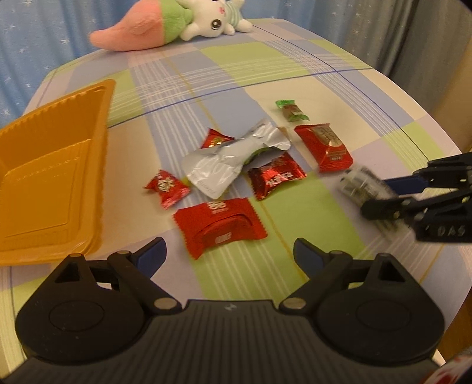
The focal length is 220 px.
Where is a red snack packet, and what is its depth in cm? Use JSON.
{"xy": [214, 223], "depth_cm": 16.1}
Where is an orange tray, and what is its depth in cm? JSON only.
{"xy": [53, 151], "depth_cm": 23.2}
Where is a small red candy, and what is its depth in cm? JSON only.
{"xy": [171, 190], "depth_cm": 19.2}
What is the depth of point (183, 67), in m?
0.345
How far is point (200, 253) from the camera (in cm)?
15.9
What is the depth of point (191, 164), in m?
0.198
